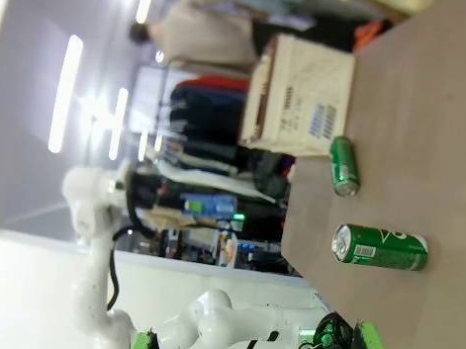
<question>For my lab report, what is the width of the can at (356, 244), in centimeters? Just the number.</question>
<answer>4.8</answer>
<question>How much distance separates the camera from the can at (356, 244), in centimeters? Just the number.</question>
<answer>43.1</answer>
